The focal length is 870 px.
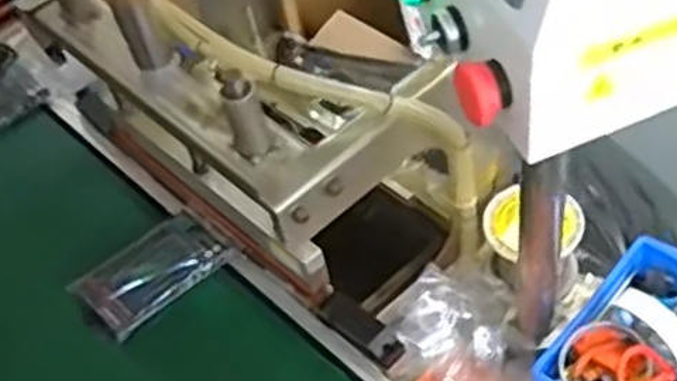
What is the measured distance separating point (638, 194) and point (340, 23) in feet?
2.37

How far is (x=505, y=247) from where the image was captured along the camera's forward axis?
0.85 m

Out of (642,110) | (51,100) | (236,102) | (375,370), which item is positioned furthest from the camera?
(51,100)

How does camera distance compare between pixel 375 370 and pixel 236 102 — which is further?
pixel 375 370

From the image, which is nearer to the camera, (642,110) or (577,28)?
(577,28)

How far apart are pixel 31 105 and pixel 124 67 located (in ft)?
0.88

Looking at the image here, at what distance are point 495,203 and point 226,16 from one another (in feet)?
1.37

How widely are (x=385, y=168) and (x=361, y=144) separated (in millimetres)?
37

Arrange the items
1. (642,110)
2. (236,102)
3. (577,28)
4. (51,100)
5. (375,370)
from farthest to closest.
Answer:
(51,100) → (375,370) → (236,102) → (642,110) → (577,28)

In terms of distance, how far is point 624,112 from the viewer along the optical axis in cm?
50.1

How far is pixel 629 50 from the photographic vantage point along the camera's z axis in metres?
0.47

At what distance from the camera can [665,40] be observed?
472 millimetres

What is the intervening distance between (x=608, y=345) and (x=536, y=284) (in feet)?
0.33

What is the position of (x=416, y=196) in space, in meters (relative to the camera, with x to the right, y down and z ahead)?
(0.081, 0.007, 0.898)

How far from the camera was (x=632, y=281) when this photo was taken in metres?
0.84

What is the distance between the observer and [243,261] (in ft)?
2.86

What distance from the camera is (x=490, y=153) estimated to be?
84.6 centimetres

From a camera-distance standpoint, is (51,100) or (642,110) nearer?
(642,110)

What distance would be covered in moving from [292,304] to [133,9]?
0.31 meters

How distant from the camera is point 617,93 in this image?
489 mm

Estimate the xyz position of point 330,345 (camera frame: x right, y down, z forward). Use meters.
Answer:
(-0.007, 0.148, 0.828)

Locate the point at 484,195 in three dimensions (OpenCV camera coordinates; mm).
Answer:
(147, 5, 870)

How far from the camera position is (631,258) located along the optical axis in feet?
2.78
